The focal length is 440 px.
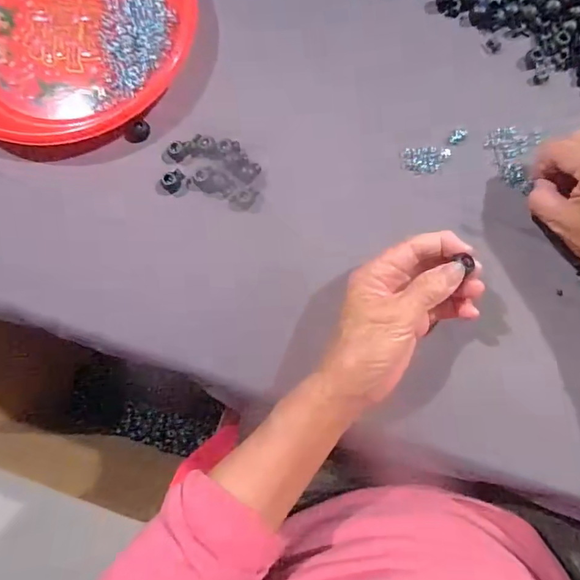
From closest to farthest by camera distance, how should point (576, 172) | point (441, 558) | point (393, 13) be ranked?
point (576, 172)
point (441, 558)
point (393, 13)

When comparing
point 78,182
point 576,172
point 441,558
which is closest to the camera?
point 576,172

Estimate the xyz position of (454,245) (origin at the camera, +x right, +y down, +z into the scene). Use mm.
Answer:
(113, -31, 286)

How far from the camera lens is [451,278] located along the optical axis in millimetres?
283

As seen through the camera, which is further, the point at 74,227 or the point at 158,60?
the point at 74,227

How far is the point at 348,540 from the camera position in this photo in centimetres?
35.3

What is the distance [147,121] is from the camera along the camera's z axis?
0.380 metres

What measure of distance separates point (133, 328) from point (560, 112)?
18.80 inches

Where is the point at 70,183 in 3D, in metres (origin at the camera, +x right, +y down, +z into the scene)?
(-0.207, -0.102, 0.441)

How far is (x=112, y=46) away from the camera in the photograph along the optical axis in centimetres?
39.4

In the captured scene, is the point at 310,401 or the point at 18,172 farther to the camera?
the point at 18,172

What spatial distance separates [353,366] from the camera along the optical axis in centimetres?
28.0

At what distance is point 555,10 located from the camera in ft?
1.140

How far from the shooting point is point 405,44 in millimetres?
386

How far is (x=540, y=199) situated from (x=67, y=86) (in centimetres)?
40.2

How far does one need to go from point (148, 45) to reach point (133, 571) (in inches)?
15.83

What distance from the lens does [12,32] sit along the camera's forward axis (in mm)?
407

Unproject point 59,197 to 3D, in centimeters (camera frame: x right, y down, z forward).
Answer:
(-21.2, -8.7, 43.3)

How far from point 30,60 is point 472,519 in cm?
54.3

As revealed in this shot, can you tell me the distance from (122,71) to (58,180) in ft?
0.384

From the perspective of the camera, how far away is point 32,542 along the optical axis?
38.97 inches

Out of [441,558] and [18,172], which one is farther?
[18,172]

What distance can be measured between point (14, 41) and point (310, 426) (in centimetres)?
41.3
